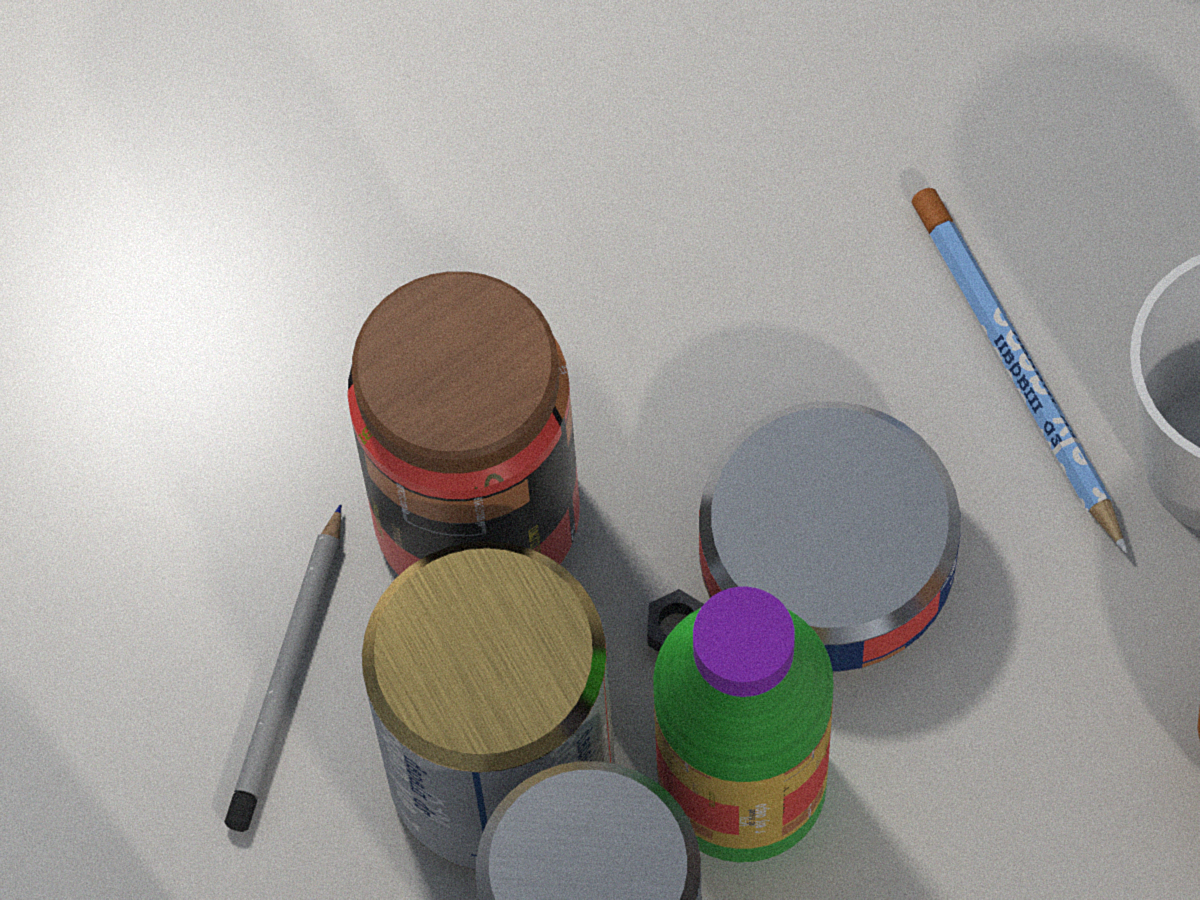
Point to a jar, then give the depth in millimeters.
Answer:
[463,420], 1269 millimeters

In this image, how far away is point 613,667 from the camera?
1.370 m

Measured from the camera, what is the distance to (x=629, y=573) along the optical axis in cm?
138.3

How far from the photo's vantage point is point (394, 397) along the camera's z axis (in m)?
1.273

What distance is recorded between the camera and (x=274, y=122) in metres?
1.452

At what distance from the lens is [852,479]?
135.6cm

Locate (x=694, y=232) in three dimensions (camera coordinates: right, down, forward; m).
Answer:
(0.032, -0.075, 1.431)

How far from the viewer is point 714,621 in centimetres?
122.9

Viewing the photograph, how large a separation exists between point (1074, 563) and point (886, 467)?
75 millimetres

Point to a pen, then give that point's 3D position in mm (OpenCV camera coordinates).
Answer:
(284, 676), at (-103, 74, 1364)

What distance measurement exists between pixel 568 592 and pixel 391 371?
0.087 metres

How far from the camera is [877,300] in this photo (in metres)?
1.419

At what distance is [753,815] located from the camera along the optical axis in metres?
1.298

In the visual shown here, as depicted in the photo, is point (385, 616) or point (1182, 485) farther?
point (1182, 485)

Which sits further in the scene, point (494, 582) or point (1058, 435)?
point (1058, 435)

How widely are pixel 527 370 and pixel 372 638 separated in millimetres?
95

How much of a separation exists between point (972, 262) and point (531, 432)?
211 millimetres

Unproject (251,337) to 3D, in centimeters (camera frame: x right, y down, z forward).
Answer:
(-11.9, -3.8, 142.1)

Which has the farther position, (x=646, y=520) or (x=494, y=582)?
(x=646, y=520)
